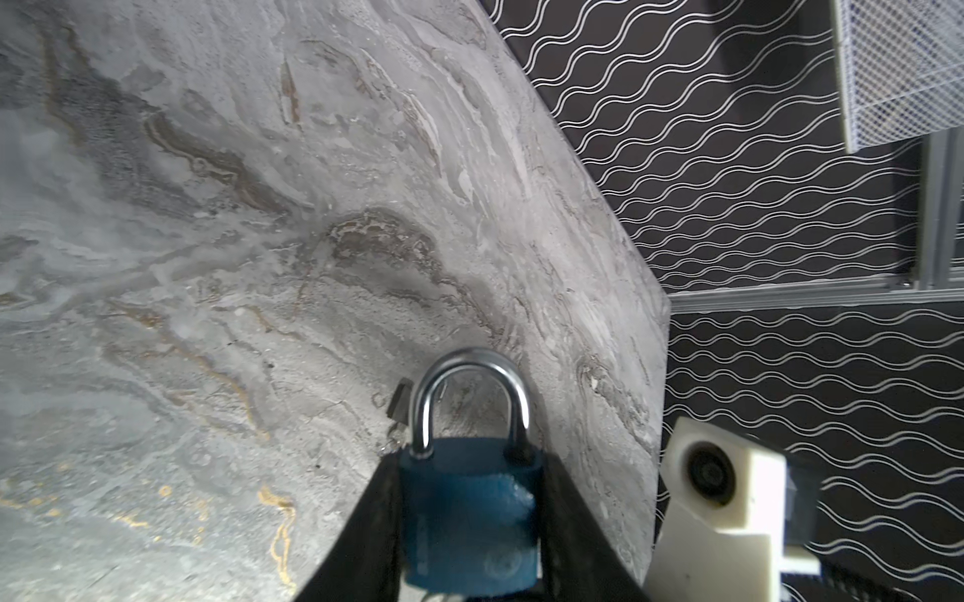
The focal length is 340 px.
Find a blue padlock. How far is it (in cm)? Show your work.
Pixel: (470, 481)
Endpoints: (400, 472), (541, 472)
Apparent size = 541 - 400 = 141 px
True size ≈ 3.5 cm
Depth = focal length · true size / apparent size = 340 · 3.5 / 141 = 8.4 cm
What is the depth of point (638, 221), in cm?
70.5
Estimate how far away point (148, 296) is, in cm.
19.8
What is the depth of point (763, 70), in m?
0.44
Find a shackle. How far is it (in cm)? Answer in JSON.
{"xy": [470, 358], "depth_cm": 8.7}
